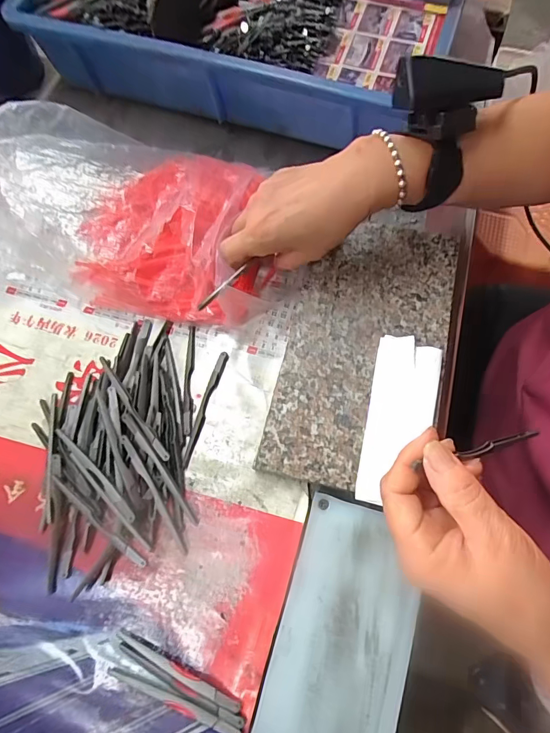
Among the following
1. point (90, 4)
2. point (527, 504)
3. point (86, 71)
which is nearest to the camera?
point (527, 504)

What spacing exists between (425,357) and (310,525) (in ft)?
0.534

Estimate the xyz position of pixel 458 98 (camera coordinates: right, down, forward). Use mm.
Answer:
(123, -177, 259)

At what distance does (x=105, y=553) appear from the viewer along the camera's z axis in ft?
1.082

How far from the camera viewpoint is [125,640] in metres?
0.307

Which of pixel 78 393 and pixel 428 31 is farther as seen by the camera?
pixel 428 31

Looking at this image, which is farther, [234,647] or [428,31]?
[428,31]

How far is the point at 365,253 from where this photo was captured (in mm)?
365

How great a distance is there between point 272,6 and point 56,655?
62.6cm

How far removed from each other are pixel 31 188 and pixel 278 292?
21.8 cm

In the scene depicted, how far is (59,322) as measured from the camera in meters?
0.412

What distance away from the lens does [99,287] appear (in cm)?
41.3

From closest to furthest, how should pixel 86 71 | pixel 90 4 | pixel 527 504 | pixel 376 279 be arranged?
pixel 527 504, pixel 376 279, pixel 90 4, pixel 86 71

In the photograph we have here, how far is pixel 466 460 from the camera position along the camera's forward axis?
0.229m

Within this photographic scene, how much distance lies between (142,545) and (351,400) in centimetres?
19.2

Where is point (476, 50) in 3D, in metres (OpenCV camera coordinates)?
(0.252, -0.390, 0.482)

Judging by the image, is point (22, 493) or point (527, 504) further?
point (22, 493)

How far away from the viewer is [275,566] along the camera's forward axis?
305 mm

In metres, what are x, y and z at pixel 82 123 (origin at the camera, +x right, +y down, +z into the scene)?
(-0.177, -0.229, 0.420)

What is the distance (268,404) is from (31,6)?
1.546ft

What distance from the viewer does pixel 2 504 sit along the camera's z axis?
356 mm

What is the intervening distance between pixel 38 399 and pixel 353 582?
0.307 metres

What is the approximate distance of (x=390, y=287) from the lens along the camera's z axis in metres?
0.349
